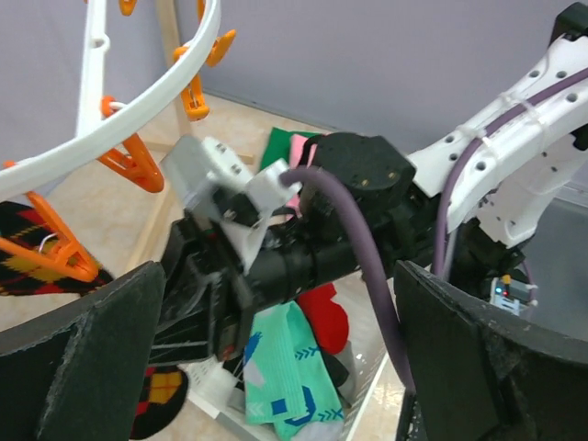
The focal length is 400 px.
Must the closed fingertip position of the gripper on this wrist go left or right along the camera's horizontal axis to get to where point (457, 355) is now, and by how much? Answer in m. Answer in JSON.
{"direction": "right", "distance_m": 0.046}

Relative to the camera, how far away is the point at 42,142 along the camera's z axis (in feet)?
2.315

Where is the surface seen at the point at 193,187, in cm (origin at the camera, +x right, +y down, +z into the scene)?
(-5.2, -1.7, 20.1)

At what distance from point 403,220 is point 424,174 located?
5.0 cm

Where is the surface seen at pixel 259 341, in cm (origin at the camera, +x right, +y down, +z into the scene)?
(-4.8, 16.6, 54.5)

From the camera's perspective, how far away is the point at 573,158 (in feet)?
1.386

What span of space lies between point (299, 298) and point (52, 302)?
1.274ft

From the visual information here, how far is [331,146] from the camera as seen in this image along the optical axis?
0.256 metres

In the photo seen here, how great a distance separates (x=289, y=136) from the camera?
2.777 ft

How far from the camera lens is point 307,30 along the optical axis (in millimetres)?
821

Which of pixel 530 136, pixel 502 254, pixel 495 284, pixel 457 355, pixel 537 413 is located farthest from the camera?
pixel 495 284

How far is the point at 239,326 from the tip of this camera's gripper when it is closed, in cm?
12.6

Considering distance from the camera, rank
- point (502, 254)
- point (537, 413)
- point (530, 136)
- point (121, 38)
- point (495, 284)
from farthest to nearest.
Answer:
point (121, 38), point (495, 284), point (502, 254), point (530, 136), point (537, 413)

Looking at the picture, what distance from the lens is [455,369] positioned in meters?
0.099

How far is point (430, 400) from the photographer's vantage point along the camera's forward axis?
115 mm

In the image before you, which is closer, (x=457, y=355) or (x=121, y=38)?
(x=457, y=355)

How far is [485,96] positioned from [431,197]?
579 mm

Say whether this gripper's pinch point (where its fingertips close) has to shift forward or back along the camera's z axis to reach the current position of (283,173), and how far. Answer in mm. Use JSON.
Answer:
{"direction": "forward", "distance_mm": 42}

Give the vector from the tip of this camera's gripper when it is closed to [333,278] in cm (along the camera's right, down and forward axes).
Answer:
(3.5, 2.5, 15.2)

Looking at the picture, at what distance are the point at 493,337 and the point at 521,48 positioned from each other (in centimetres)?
78.4

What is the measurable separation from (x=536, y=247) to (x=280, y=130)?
547 mm

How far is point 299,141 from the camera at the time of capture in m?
0.791

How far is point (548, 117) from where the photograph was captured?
1.048 ft

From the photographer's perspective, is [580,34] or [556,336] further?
[580,34]

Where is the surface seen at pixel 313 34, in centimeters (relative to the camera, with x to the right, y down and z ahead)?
(4.0, -38.6, 82.3)

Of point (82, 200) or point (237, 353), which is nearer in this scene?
point (237, 353)

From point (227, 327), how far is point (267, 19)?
76.0cm
